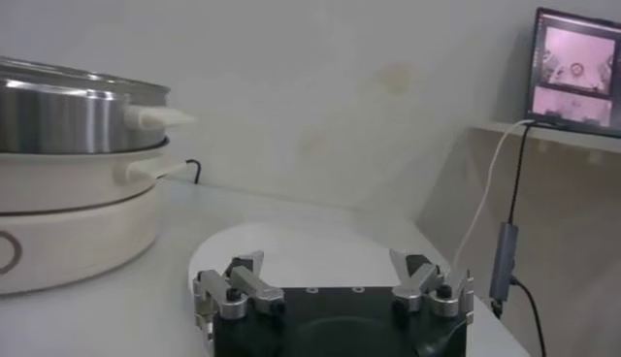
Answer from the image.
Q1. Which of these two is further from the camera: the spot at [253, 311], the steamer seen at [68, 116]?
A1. steamer seen at [68, 116]

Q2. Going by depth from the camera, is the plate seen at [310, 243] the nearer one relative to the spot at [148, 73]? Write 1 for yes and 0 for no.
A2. 1

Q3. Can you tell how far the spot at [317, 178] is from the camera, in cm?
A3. 76.8

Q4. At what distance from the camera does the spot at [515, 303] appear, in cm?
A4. 73.4

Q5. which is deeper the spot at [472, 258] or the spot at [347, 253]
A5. spot at [472, 258]

